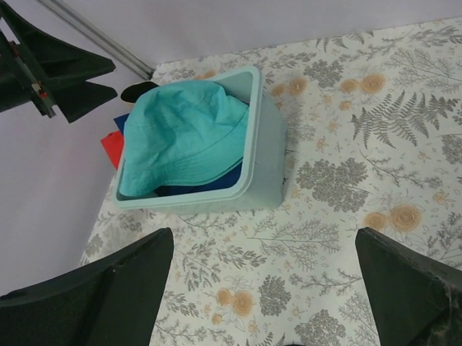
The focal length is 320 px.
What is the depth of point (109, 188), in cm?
85.6
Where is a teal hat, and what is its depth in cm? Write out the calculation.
Pixel: (185, 127)
Edges: (184, 81), (184, 185)
Size in pixels = 185 - 81 = 104 px
True size ~ 18.1 cm
Distance from the camera = focal length * true size / size in pixels = 320 * 18.1 / 104 = 55.7 cm
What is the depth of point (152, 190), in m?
0.582
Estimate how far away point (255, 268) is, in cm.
54.5
